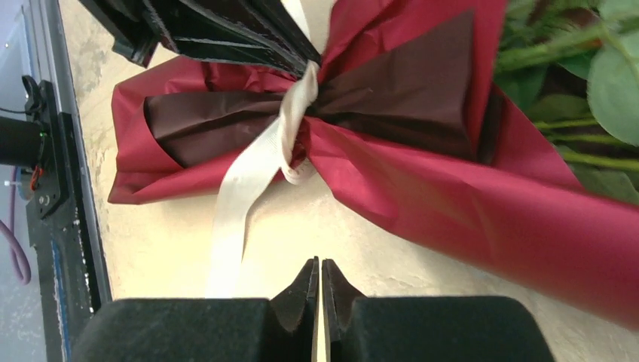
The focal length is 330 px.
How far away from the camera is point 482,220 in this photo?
0.116m

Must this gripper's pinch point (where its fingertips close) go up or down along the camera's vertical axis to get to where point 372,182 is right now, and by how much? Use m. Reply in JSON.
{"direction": "up", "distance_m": 0.037}

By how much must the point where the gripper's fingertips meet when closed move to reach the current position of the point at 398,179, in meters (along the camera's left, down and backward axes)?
(-0.033, -0.038, 0.006)

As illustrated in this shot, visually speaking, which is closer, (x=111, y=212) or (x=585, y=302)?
(x=585, y=302)

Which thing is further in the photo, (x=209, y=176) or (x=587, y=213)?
(x=209, y=176)

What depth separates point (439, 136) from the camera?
129mm

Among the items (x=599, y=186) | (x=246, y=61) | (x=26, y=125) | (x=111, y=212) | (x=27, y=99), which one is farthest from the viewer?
(x=27, y=99)

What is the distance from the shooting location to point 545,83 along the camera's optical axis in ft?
0.511

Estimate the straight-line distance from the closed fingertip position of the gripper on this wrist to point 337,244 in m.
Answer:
0.069

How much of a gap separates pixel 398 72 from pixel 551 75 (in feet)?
0.253

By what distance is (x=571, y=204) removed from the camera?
0.307ft

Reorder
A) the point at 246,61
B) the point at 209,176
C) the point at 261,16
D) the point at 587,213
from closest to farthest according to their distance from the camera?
the point at 587,213
the point at 261,16
the point at 246,61
the point at 209,176

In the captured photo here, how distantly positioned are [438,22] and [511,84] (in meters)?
0.056

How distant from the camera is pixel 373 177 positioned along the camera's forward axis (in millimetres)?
155

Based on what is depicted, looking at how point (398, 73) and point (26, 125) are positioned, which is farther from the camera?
point (26, 125)

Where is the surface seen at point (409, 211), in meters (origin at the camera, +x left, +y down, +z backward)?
(-0.037, 0.012, -0.145)

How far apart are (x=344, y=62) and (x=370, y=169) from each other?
0.212 ft

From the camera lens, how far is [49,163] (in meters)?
0.438

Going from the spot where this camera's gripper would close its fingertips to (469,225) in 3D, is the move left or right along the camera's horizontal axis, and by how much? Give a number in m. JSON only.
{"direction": "right", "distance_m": 0.056}

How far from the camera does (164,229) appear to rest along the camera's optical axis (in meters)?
0.313

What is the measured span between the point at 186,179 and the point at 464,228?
17.6 centimetres

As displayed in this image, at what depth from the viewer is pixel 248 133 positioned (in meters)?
0.202

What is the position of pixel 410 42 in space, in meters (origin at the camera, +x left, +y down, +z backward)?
(-0.036, -0.061, -0.139)

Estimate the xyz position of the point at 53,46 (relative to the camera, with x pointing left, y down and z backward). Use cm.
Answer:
(41.6, -21.2, -49.5)

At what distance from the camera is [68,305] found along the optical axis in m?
0.394

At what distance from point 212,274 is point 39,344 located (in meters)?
0.335

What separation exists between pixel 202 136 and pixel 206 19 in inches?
2.79
